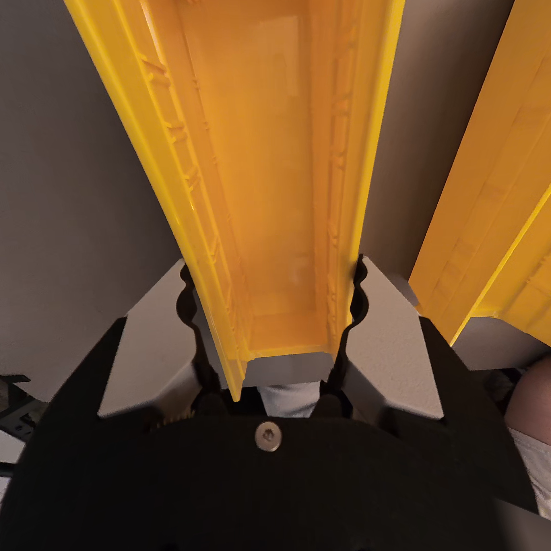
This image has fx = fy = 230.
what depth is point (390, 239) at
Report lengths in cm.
about 26.1cm
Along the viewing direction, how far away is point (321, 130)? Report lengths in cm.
about 14.8cm
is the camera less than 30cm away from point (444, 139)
yes
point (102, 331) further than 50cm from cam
no
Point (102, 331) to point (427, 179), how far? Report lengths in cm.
about 45.5cm
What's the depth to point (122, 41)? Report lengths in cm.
about 8.2cm
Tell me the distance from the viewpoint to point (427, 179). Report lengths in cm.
about 22.4cm
